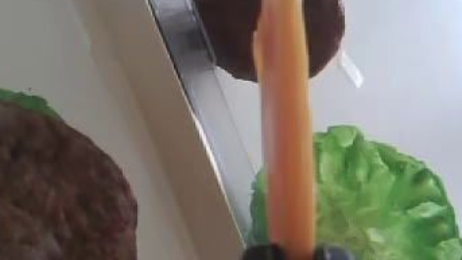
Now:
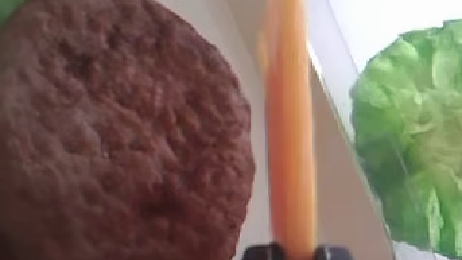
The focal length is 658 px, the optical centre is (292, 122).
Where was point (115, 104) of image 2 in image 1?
[9, 205]
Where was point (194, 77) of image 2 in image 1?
[86, 182]
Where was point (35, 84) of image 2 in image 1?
out of view
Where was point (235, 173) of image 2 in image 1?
out of view
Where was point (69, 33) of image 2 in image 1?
out of view
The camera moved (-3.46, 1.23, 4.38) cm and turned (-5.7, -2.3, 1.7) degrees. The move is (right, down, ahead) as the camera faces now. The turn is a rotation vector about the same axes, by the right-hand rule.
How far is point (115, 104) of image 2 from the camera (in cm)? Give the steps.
Same point in image 1: (9, 205)
Lens distortion: small
With the camera's turn undone = (9, 205) rotated by (5.7, 2.3, -1.7) degrees = (43, 146)
Disparity in x = 43 - 115 = -72 px
Pixels from centre = 43 - 292 = -249 px
Depth = (focal length · move right - pixels from centre · move ahead) / disparity = (658 · (-3.46) - (-249) · 4.38) / (-72) = (-2276.68 - (-1090.62)) / (-72) = -1186.06 / (-72) = 16.5 cm
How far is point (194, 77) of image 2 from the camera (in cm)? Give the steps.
Same point in image 1: (86, 182)
Lens distortion: small
With the camera's turn undone = (86, 182) rotated by (5.7, 2.3, -1.7) degrees = (116, 122)
Disparity in x = 116 - 194 = -78 px
Pixels from centre = 116 - 292 = -176 px
Depth = (focal length · move right - pixels from centre · move ahead) / disparity = (658 · (-3.46) - (-176) · 4.38) / (-78) = (-2276.68 - (-770.88)) / (-78) = -1505.8 / (-78) = 19.3 cm
